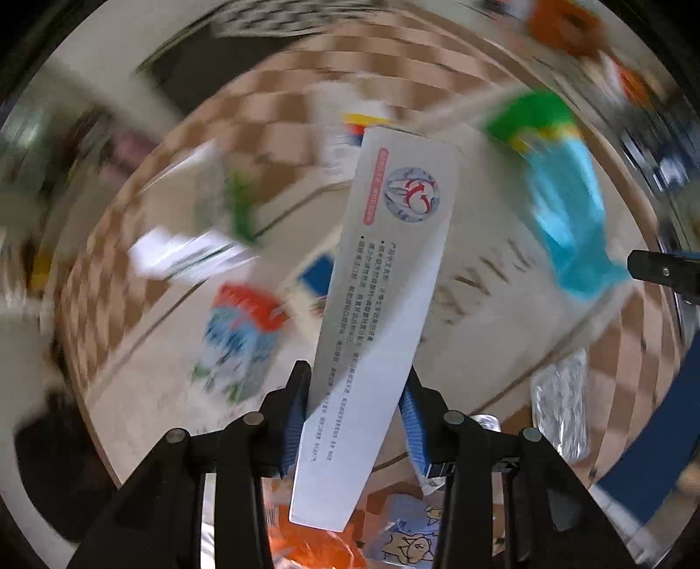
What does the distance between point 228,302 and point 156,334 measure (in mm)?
142

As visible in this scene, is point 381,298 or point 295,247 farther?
point 295,247

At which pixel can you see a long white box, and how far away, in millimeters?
(385, 280), 94 millimeters

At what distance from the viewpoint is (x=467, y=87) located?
0.23 meters

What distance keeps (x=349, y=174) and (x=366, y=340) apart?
188 mm

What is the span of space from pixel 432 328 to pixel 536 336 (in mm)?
99

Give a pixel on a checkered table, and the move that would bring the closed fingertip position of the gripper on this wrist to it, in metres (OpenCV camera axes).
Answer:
(183,145), offset (-0.240, -0.250, 0.152)

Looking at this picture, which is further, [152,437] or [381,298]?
[152,437]

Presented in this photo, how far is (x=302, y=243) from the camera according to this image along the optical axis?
235 mm

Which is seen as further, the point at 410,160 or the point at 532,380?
the point at 532,380

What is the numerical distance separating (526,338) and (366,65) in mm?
363

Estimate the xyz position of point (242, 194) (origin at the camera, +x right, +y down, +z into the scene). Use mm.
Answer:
(-111, -103, 240)

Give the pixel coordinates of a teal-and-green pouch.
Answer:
(568, 192)

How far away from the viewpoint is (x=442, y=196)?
89 mm

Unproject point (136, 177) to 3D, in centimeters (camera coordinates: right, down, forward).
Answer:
(-35.0, -19.2, 29.8)

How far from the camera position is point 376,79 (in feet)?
0.80

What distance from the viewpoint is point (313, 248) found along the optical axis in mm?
232

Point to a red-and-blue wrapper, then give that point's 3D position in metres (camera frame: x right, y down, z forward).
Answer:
(243, 324), at (-0.093, 0.023, 0.216)

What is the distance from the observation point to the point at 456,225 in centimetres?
21.7

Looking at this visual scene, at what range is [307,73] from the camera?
26.1 centimetres

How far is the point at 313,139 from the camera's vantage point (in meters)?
0.25
